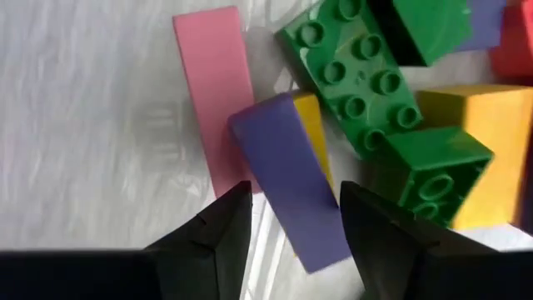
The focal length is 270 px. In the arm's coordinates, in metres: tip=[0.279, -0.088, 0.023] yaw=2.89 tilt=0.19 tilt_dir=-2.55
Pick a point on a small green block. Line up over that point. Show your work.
Small green block: pixel (331, 41)
Going straight down, the gripper lands at: (292, 196)
Offset right in the picture: about 0.015 m
Offset up in the picture: about 0.060 m
Picture right, in the arm's axes = (cos(yaw), sin(yaw)) = (cos(2.89), sin(2.89)) = (-0.969, 0.249)
Picture up, in the arm's axes = (-sin(yaw), cos(yaw)) = (-0.249, -0.969)
Move = offset right * picture right + offset up * picture up = 0.015 * (-0.969, 0.249) + 0.060 * (-0.249, -0.969) = (-0.029, -0.054) m
Target = tip + move = (0.279, -0.088) + (-0.029, -0.054) = (0.250, -0.142) m
Distance to move = sqrt((-0.029)^2 + (-0.054)^2) = 0.061 m
Lined up to begin with (within 0.02 m)? 0.061 >= 0.02, so no
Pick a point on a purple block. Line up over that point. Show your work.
Purple block: pixel (267, 127)
Going straight down, the gripper lands at: (292, 196)
Offset right in the picture: about -0.010 m
Offset up in the picture: about 0.028 m
Picture right, in the arm's axes = (cos(yaw), sin(yaw)) = (cos(2.89), sin(2.89)) = (-0.969, 0.249)
Picture up, in the arm's axes = (-sin(yaw), cos(yaw)) = (-0.249, -0.969)
Move = offset right * picture right + offset up * picture up = -0.010 * (-0.969, 0.249) + 0.028 * (-0.249, -0.969) = (0.003, -0.030) m
Target = tip + move = (0.279, -0.088) + (0.003, -0.030) = (0.282, -0.118) m
Distance to move = sqrt(0.003^2 + (-0.030)^2) = 0.030 m
Lined up to begin with (within 0.02 m)? 0.030 >= 0.02, so no
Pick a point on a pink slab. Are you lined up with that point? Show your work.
Pink slab: pixel (208, 29)
Going straight down, the gripper lands at: (292, 196)
Offset right in the picture: about -0.031 m
Offset up in the picture: about 0.063 m
Picture right, in the arm's axes = (cos(yaw), sin(yaw)) = (cos(2.89), sin(2.89)) = (-0.969, 0.249)
Picture up, in the arm's axes = (-sin(yaw), cos(yaw)) = (-0.249, -0.969)
Move = offset right * picture right + offset up * picture up = -0.031 * (-0.969, 0.249) + 0.063 * (-0.249, -0.969) = (0.014, -0.069) m
Target = tip + move = (0.279, -0.088) + (0.014, -0.069) = (0.293, -0.157) m
Distance to move = sqrt(0.014^2 + (-0.069)^2) = 0.070 m
Lined up (within 0.02 m)? 0.070 >= 0.02, so no
